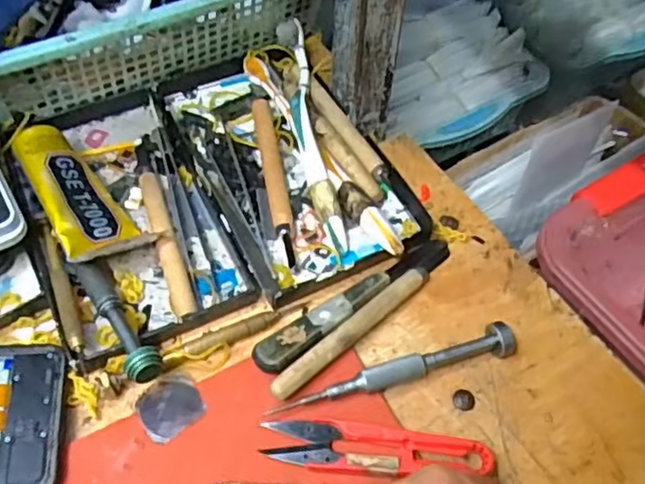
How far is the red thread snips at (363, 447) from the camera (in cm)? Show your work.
Edge pixels: (263, 448), (495, 469)
True size parallel to the image plane ≈ 10.7 cm
Size in the image = √((495 - 263)² + (469 - 448)²) = 233 px
Focal length ≈ 650 px
Distance from the camera = focal length · true size / size in the image = 650 · 10.7 / 233 = 29.8 cm
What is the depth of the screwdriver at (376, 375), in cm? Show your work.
Edge pixels: (267, 414), (509, 326)
True size parallel to the image plane ≈ 12.6 cm
Size in the image = √((509 - 267)² + (414 - 326)²) = 258 px
Distance from the camera = focal length · true size / size in the image = 650 · 12.6 / 258 = 31.7 cm
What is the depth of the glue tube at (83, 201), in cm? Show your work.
Edge pixels: (14, 136), (119, 252)
True size parallel to the image plane ≈ 8.7 cm
Size in the image = √((119 - 14)² + (252 - 136)²) = 156 px
Distance from the camera = focal length · true size / size in the image = 650 · 8.7 / 156 = 36.2 cm
